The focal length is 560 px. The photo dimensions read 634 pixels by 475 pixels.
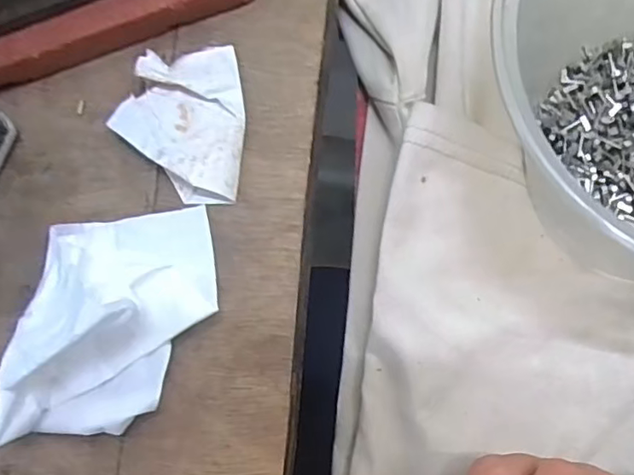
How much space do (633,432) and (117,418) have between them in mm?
177

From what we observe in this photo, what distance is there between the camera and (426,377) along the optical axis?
0.195m

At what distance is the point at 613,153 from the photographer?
21.1cm

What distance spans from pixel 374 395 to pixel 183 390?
0.067 meters

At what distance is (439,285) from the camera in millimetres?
200

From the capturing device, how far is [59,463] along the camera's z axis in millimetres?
189

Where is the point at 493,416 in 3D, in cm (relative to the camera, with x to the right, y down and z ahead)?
(6.5, 6.6, 19.0)

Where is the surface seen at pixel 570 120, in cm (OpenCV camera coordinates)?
(10.0, -4.5, 21.7)

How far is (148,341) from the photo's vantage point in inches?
7.29

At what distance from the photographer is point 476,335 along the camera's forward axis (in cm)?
19.5

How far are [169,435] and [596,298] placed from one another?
15.8 cm

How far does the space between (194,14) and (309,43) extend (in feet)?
0.130

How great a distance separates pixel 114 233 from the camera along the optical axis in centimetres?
20.2

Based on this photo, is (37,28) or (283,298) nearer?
(283,298)

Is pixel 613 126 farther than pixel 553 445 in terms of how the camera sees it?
Yes

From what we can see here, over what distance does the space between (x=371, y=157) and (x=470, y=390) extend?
10.2 centimetres

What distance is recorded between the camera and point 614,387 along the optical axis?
0.186 metres

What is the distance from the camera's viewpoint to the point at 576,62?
0.224 meters

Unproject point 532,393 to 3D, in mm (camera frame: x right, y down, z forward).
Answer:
(79, 57, 190)

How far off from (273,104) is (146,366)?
9.9 cm

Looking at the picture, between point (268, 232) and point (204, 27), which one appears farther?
point (204, 27)
